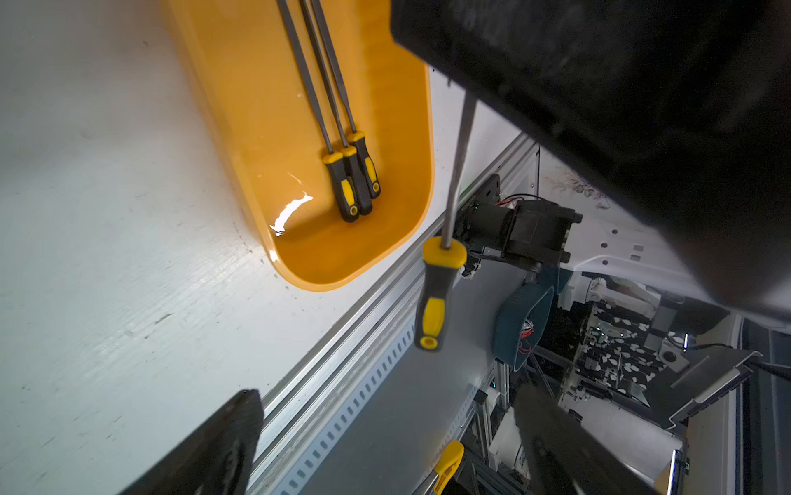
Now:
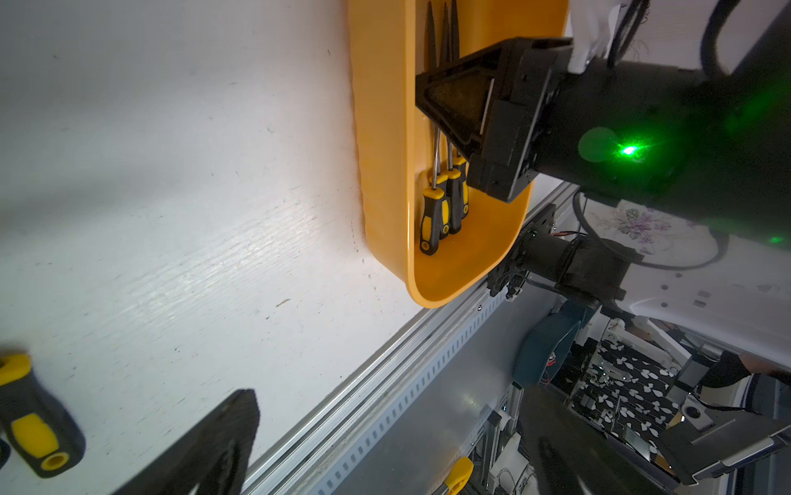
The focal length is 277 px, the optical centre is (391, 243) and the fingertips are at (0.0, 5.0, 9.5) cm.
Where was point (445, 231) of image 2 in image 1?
[354, 212]
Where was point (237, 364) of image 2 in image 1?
[118, 392]
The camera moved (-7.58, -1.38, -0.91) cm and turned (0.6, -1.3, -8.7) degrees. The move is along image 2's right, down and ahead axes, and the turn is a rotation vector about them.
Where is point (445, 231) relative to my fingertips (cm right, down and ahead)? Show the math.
In image 1: (354, 212)
Lens distortion: small
Corrected for the turn = (354, 212) rotated by (-0.6, 1.3, 8.7) degrees = (365, 210)
Parallax in x = 365 - 445 = -80 px
Pixels from centre = 365 - 391 = -26 px
Depth = (focal length · move right - pixels from centre · move ahead) / parallax = (277 · (-7.58) - (-26) · (-0.91)) / (-80) = (-2099.66 - 23.66) / (-80) = -2123.32 / (-80) = 26.5 cm
Right of the camera = (x - centre x) · depth / focal length = (445 - 391) · 26.5 / 277 = 5.2 cm
Down from the camera = (y - centre y) · depth / focal length = (231 - 243) · 26.5 / 277 = -1.1 cm
Offset = (right, down, depth) - fingertips = (5.2, -1.1, 26.5) - (0.0, 5.0, 9.5) = (5.2, -6.1, 17.0) cm
Is that point where the fingertips would close? no
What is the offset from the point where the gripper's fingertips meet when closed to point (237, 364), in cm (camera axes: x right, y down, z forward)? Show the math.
In image 1: (118, 392)
Lens distortion: small
Corrected for the turn = (118, 392) rotated by (-0.6, 1.3, 8.7) degrees = (110, 350)
Parallax in x = 110 - 237 = -127 px
Pixels from centre = 110 - 391 = -281 px
Depth = (focal length · move right - pixels from centre · move ahead) / parallax = (277 · (-7.58) - (-281) · (-0.91)) / (-127) = (-2099.66 - 255.71) / (-127) = -2355.37 / (-127) = 18.5 cm
Right of the camera ≈ -10.3 cm
Down from the camera ≈ 7.6 cm
Offset = (right, down, depth) - fingertips = (-10.3, 7.6, 18.5) - (0.0, 5.0, 9.5) = (-10.3, 2.6, 9.0) cm
Is that point where the fingertips would close? no
